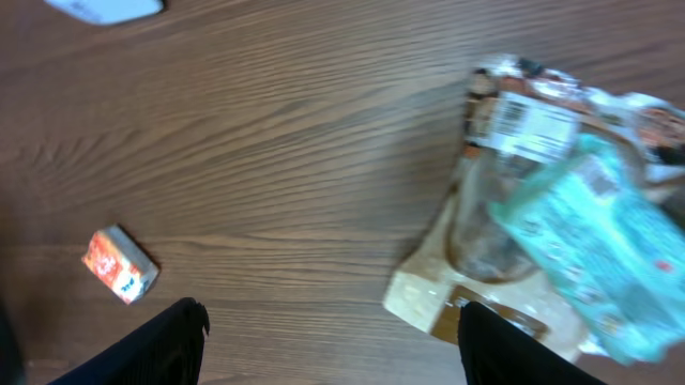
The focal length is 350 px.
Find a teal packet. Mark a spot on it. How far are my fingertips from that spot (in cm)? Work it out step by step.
Where the fingertips would meet: pixel (338, 318), depth ≈ 9.5 cm
Teal packet: pixel (597, 236), depth ≈ 20.8 cm
Forward = object depth - fingertip depth = 20.8 - 9.5 = 11.3 cm
Right of the fingertips ≈ 15.6 cm
Down from the fingertips ≈ -0.7 cm
Total distance = sqrt(forward^2 + right^2 + down^2) = sqrt(11.3^2 + 15.6^2 + (-0.7)^2) = 19.3 cm
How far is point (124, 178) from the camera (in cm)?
38.0
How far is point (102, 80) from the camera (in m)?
0.365
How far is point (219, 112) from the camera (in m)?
0.333
